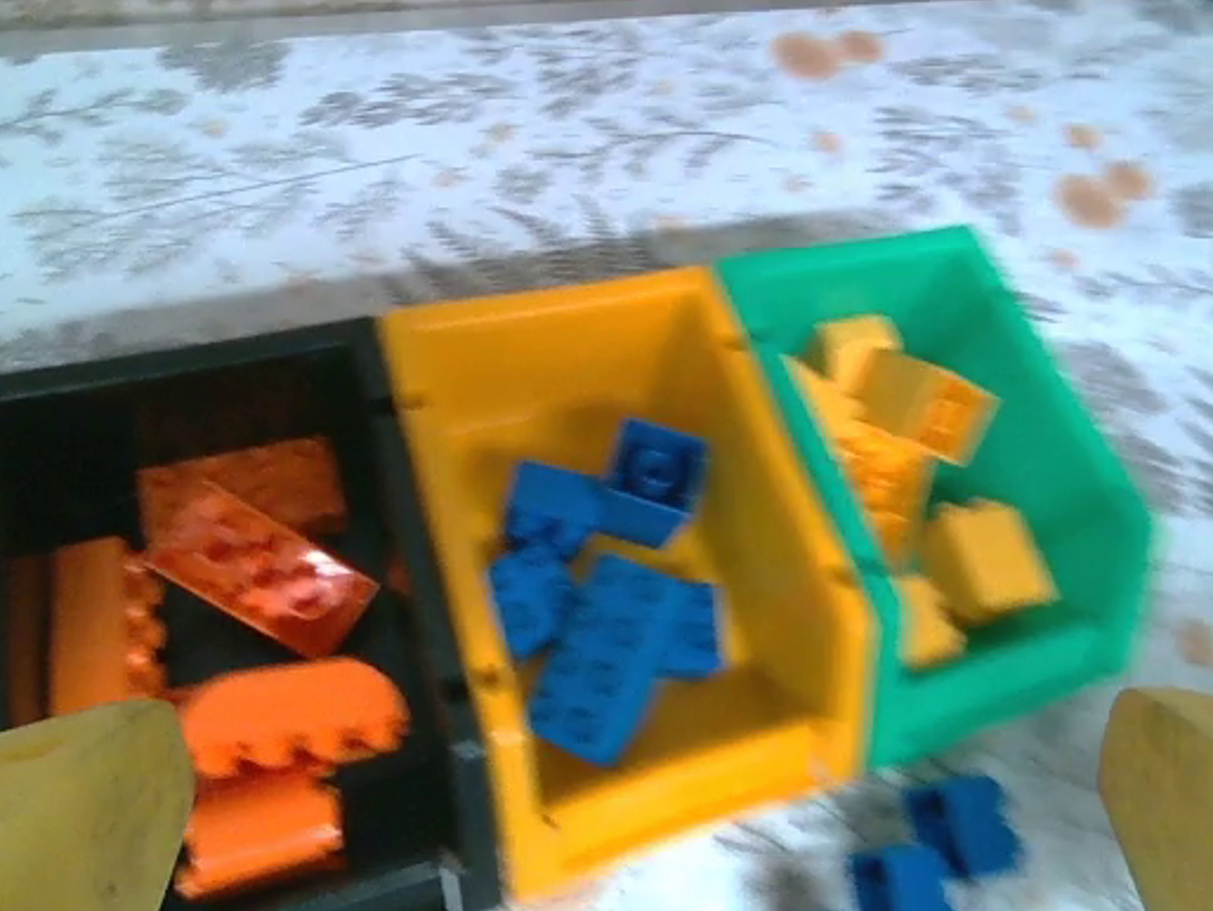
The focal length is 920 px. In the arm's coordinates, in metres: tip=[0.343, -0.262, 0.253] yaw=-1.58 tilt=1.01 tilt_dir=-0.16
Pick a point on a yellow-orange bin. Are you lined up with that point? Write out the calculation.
Yellow-orange bin: pixel (784, 541)
Where the gripper would land if lowered vertically: (488, 875)
Error right in the picture ≈ 0.089 m
Error up in the picture ≈ 0.099 m
Picture right, in the arm's axes = (cos(yaw), sin(yaw)) = (cos(-1.58), sin(-1.58)) = (-0.009, -1.000)
Picture up, in the arm's axes = (-sin(yaw), cos(yaw)) = (1.000, -0.009)
Move = error right * picture right + error up * picture up = 0.089 * (-0.009, -1.000) + 0.099 * (1.000, -0.009) = (0.098, -0.090) m
New position = tip + move = (0.343, -0.262) + (0.098, -0.090) = (0.441, -0.352) m
Distance to move = sqrt(0.098^2 + (-0.090)^2) = 0.133 m
Lined up (within 0.02 m)? 0.133 >= 0.02, so no
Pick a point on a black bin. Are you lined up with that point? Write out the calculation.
Black bin: pixel (171, 364)
Where the gripper would land if lowered vertically: (488, 875)
Error right in the picture ≈ -0.107 m
Error up in the picture ≈ 0.135 m
Picture right, in the arm's axes = (cos(yaw), sin(yaw)) = (cos(-1.58), sin(-1.58)) = (-0.009, -1.000)
Picture up, in the arm's axes = (-sin(yaw), cos(yaw)) = (1.000, -0.009)
Move = error right * picture right + error up * picture up = -0.107 * (-0.009, -1.000) + 0.135 * (1.000, -0.009) = (0.136, 0.106) m
New position = tip + move = (0.343, -0.262) + (0.136, 0.106) = (0.479, -0.156) m
Distance to move = sqrt(0.136^2 + 0.106^2) = 0.172 m
Lined up (within 0.02 m)? 0.172 >= 0.02, so no
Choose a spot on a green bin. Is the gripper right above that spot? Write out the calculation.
Green bin: pixel (1046, 657)
Where the gripper would land if lowered vertically: (488, 875)
Error right in the picture ≈ 0.194 m
Error up in the picture ≈ 0.071 m
Picture right, in the arm's axes = (cos(yaw), sin(yaw)) = (cos(-1.58), sin(-1.58)) = (-0.009, -1.000)
Picture up, in the arm's axes = (-sin(yaw), cos(yaw)) = (1.000, -0.009)
Move = error right * picture right + error up * picture up = 0.194 * (-0.009, -1.000) + 0.071 * (1.000, -0.009) = (0.069, -0.195) m
New position = tip + move = (0.343, -0.262) + (0.069, -0.195) = (0.412, -0.457) m
Distance to move = sqrt(0.069^2 + (-0.195)^2) = 0.207 m
Lined up (within 0.02 m)? 0.207 >= 0.02, so no
